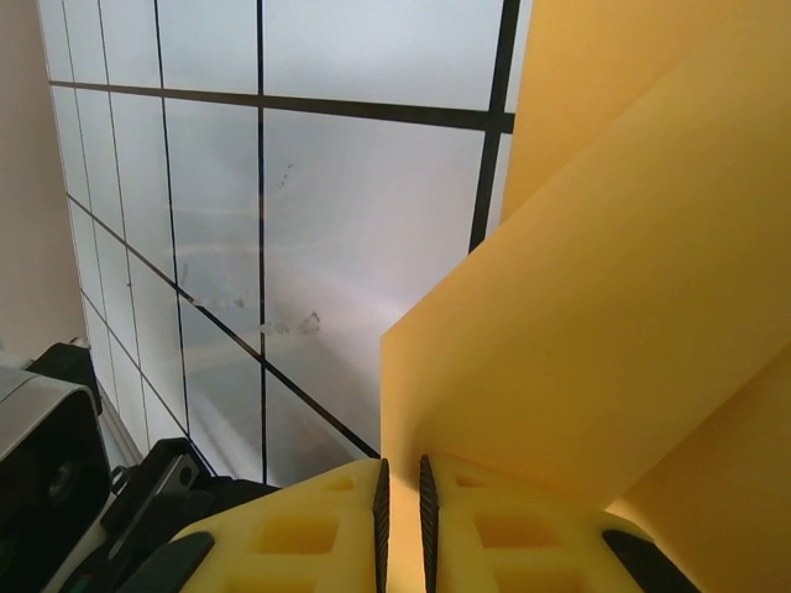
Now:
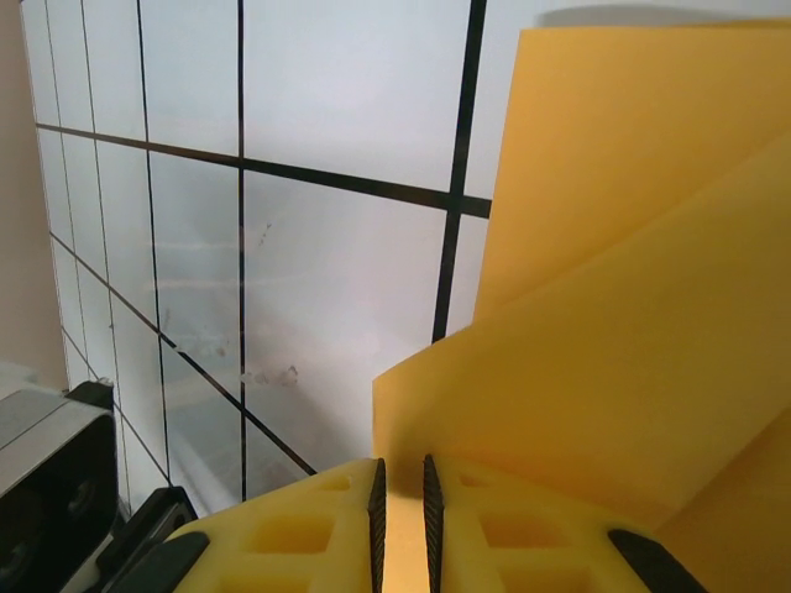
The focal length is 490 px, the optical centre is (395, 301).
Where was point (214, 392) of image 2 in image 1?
[234, 346]
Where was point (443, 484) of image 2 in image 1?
on the gripper
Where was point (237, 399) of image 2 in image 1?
[257, 351]
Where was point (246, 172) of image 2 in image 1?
[266, 111]
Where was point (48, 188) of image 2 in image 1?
[64, 147]
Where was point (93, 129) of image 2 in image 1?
[106, 80]
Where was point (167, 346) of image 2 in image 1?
[185, 301]
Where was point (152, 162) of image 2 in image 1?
[168, 110]
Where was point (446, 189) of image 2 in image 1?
[485, 107]
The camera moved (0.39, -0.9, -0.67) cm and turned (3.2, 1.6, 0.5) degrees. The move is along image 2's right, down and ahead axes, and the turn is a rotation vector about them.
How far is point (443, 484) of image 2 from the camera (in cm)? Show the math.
Match in image 1: it moves with the camera, so can't triangulate
Estimated depth ≈ 7.6 cm
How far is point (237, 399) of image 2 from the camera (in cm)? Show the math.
Match in image 1: (257, 351)
Lens distortion: small
Corrected for the turn = (257, 351) rotated by (-3.2, -1.6, -0.5) degrees = (242, 381)
Shift in y = 381 - 399 = -18 px
Pixels from centre = 381 - 301 = 80 px
Depth = (focal length * move down - pixels from centre * move ahead) / shift = (490 * (-0.9) - 80 * (-0.67)) / (-18) = (-441 - (-53.6)) / (-18) = -387.4 / (-18) = 21.5 cm
